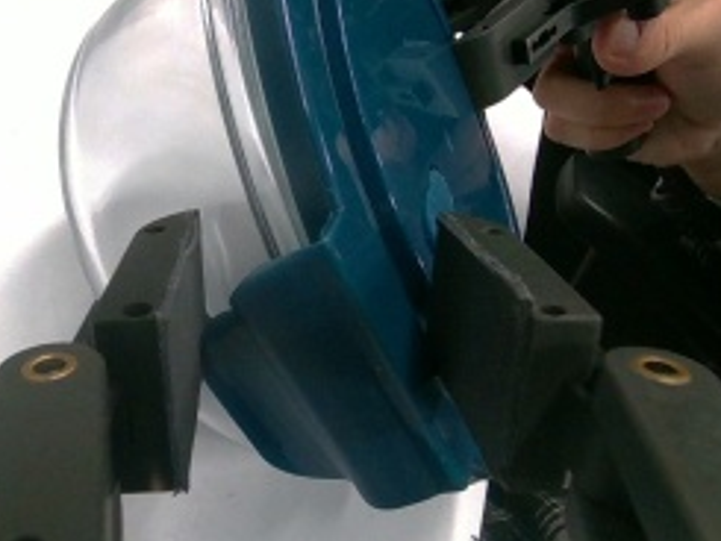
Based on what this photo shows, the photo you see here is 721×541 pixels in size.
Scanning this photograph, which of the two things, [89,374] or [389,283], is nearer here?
[89,374]

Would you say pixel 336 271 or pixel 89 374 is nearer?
pixel 89 374

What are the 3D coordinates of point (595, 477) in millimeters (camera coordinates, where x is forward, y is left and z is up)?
(77, -27, -24)

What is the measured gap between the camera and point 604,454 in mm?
75

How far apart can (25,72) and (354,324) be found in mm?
164

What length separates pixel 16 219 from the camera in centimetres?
16.3

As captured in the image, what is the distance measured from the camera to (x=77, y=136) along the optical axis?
11.9cm

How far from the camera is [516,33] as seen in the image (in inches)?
7.73

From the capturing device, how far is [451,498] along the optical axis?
21.1 centimetres

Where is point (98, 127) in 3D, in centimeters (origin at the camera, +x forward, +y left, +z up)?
(11.7, 5.0, 2.7)

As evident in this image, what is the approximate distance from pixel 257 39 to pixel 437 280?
4.9cm

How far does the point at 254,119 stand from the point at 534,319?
0.176 feet

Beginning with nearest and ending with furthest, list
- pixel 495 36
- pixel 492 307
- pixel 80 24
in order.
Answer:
pixel 492 307, pixel 495 36, pixel 80 24

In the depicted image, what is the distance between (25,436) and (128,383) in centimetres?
1.8

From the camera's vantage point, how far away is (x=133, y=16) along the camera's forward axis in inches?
4.83

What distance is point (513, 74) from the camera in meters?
0.199

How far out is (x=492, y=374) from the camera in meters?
0.089

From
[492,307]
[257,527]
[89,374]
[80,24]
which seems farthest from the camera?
[80,24]

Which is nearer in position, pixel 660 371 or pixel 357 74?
pixel 660 371

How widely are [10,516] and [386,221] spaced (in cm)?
7.1

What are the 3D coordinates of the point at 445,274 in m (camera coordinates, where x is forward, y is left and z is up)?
(0.105, -0.013, -0.001)

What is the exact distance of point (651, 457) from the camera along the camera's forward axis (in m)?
0.062

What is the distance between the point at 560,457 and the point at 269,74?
2.75 inches
